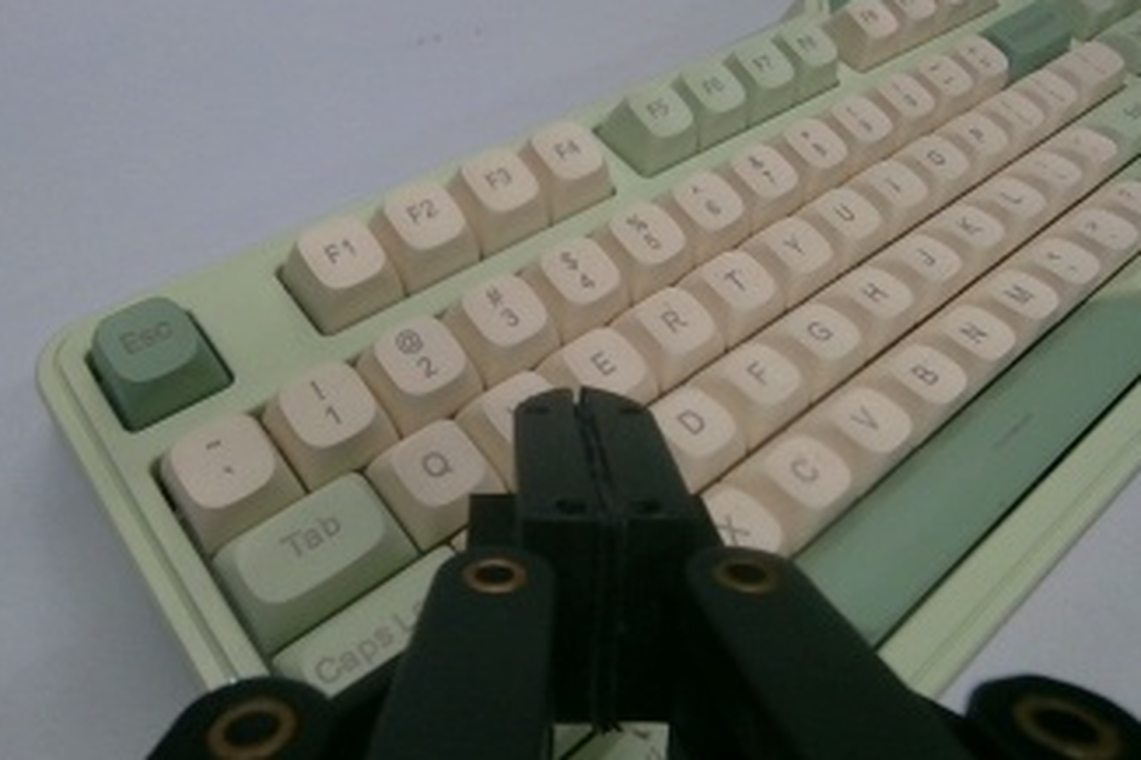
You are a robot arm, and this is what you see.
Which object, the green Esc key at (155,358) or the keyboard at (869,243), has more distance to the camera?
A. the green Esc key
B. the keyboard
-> B.
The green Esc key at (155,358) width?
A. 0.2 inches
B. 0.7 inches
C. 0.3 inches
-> B.
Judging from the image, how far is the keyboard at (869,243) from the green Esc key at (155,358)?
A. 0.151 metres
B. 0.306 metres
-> A.
